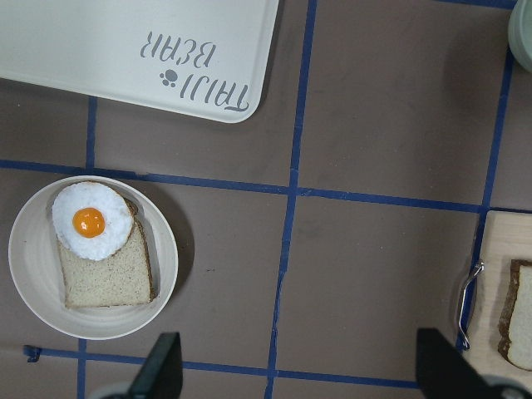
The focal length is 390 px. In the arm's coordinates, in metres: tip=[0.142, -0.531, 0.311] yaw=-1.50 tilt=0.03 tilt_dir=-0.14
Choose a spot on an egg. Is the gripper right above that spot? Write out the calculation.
Egg: pixel (91, 215)
Where the gripper would land: (276, 226)
Offset right in the image ≈ -0.212 m
Offset up in the image ≈ 0.022 m
Image right, in the arm's axes = (cos(yaw), sin(yaw)) = (cos(-1.50), sin(-1.50)) = (0.071, -0.997)
Image up, in the arm's axes = (-sin(yaw), cos(yaw)) = (0.997, 0.071)
Move = offset right × image right + offset up × image up = -0.212 × (0.071, -0.997) + 0.022 × (0.997, 0.071) = (0.007, 0.213) m
Goal = tip + move = (0.142, -0.531) + (0.007, 0.213) = (0.149, -0.318) m
Distance to move = √(0.007² + 0.213²) = 0.213 m
Lined up (within 0.02 m)? 0.213 ≥ 0.02, so no
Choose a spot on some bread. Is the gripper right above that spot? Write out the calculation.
Bread: pixel (516, 316)
Where the gripper would land: (276, 226)
Offset right in the image ≈ 0.287 m
Offset up in the image ≈ -0.113 m
Image right, in the arm's axes = (cos(yaw), sin(yaw)) = (cos(-1.50), sin(-1.50)) = (0.071, -0.997)
Image up, in the arm's axes = (-sin(yaw), cos(yaw)) = (0.997, 0.071)
Move = offset right × image right + offset up × image up = 0.287 × (0.071, -0.997) + (-0.113) × (0.997, 0.071) = (-0.092, -0.294) m
Goal = tip + move = (0.142, -0.531) + (-0.092, -0.294) = (0.050, -0.825) m
Distance to move = √((-0.092)² + (-0.294)²) = 0.308 m
Lined up (within 0.02 m)? 0.308 ≥ 0.02, so no
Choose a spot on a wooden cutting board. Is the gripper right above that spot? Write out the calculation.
Wooden cutting board: pixel (507, 241)
Where the gripper would land: (276, 226)
Offset right in the image ≈ 0.279 m
Offset up in the image ≈ -0.023 m
Image right, in the arm's axes = (cos(yaw), sin(yaw)) = (cos(-1.50), sin(-1.50)) = (0.071, -0.997)
Image up, in the arm's axes = (-sin(yaw), cos(yaw)) = (0.997, 0.071)
Move = offset right × image right + offset up × image up = 0.279 × (0.071, -0.997) + (-0.023) × (0.997, 0.071) = (-0.003, -0.280) m
Goal = tip + move = (0.142, -0.531) + (-0.003, -0.280) = (0.139, -0.811) m
Distance to move = √((-0.003)² + (-0.280)²) = 0.280 m
Lined up (within 0.02 m)? 0.280 ≥ 0.02, so no
